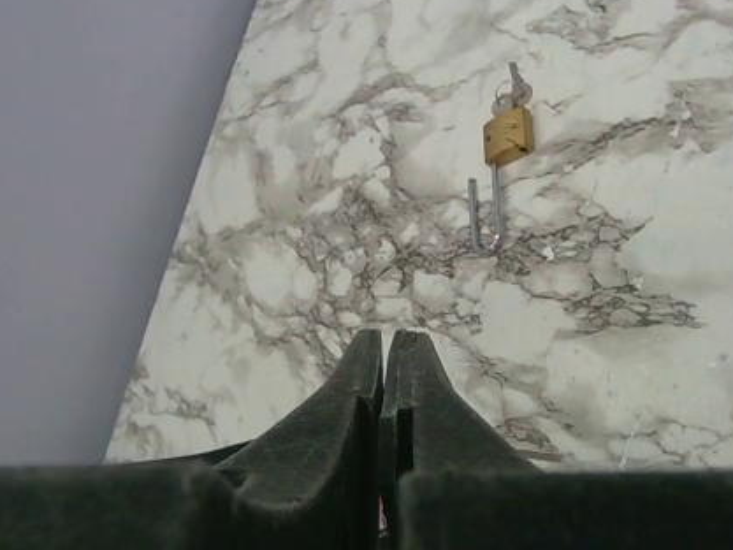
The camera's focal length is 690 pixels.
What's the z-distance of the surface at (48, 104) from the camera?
About 65.5 centimetres
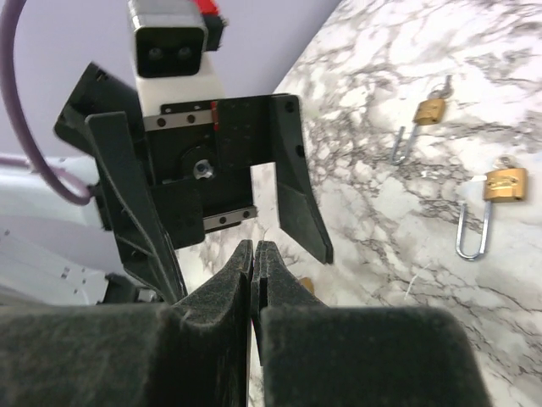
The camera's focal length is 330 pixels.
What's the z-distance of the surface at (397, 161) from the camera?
About 38.2 centimetres
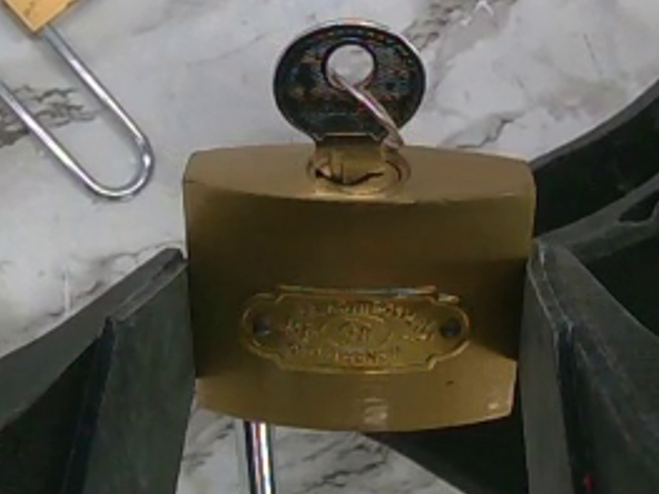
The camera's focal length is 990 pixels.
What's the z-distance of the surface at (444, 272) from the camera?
About 13.3 centimetres
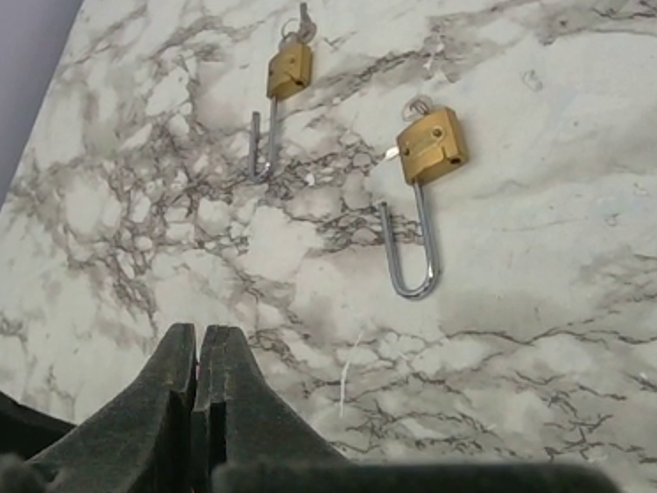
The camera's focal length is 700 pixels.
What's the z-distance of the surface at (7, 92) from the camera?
About 72.0 centimetres
